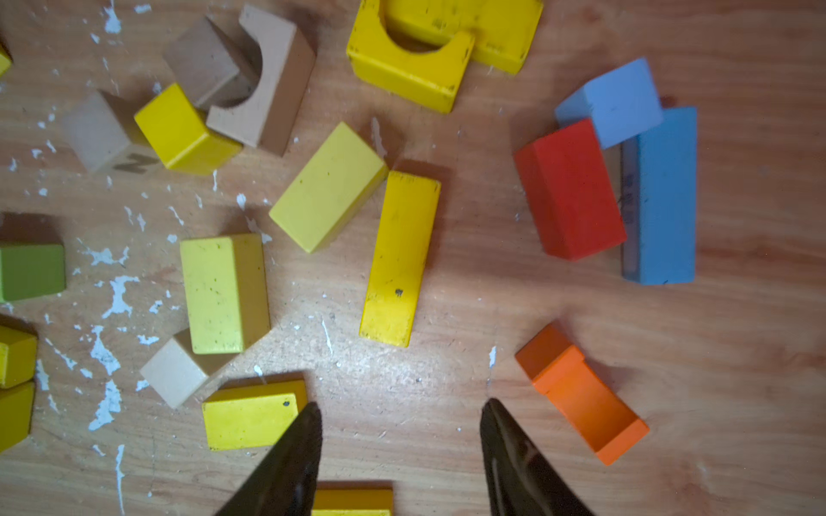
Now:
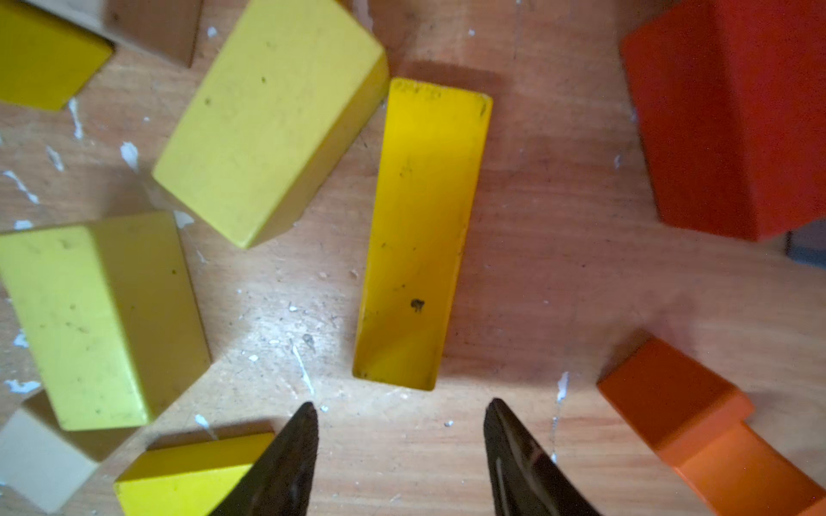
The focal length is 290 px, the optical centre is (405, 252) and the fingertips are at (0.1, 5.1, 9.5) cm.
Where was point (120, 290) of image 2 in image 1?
[239, 272]
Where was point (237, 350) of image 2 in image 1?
[287, 321]
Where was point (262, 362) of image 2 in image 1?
[302, 330]
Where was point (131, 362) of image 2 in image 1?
[239, 313]
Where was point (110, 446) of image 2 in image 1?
[215, 367]
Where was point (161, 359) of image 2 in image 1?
[250, 317]
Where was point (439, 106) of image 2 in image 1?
[412, 186]
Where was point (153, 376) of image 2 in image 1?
[247, 324]
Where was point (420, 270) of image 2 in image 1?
[401, 272]
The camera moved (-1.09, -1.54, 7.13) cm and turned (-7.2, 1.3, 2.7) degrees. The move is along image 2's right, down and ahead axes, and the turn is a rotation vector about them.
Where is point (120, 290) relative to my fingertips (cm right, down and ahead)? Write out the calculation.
Same point in image 1: (239, 272)
Lens distortion: small
With the camera's turn undone = (239, 272) rotated by (7.2, -1.3, -2.7) degrees = (231, 244)
Shift in x = 231 − 120 = 111 px
Pixels from centre = 231 − 405 = -174 px
Depth = (focal length × move right − pixels from centre × move ahead) ÷ shift = (290 × (-1.09) − (-174) × 7.13) ÷ 111 = (-316.1 − (-1240.62)) ÷ 111 = 924.52 ÷ 111 = 8.3 cm
Right of the camera = (x − centre x) × depth ÷ focal length = (120 − 405) × 8.3 ÷ 290 = -8.2 cm
Down from the camera = (y − centre y) × depth ÷ focal length = (290 − 252) × 8.3 ÷ 290 = 1.1 cm
Offset = (right, down, depth) − fingertips = (-8.2, 1.1, 8.3) − (0.1, 5.1, 9.5) = (-8.3, -4.0, -1.2) cm
Would closing now pinch that exact spot? no
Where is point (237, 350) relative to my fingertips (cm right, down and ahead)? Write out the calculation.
Same point in image 1: (287, 321)
Lens distortion: small
With the camera's turn undone = (287, 321) rotated by (7.2, -1.3, -2.7) degrees = (285, 289)
Shift in y = 289 − 350 = -61 px
Pixels from centre = 289 − 252 = 37 px
Depth = (focal length × move down − pixels from centre × move ahead) ÷ shift = (290 × (-1.54) − 37 × 7.13) ÷ (-61) = (-446.6 − 263.81) ÷ (-61) = -710.41 ÷ (-61) = 11.6 cm
Right of the camera ≈ -6.7 cm
Down from the camera ≈ 3.7 cm
Offset = (right, down, depth) − fingertips = (-6.7, 3.7, 11.6) − (0.1, 5.1, 9.5) = (-6.8, -1.4, 2.1) cm
Would closing now pinch that exact spot? no
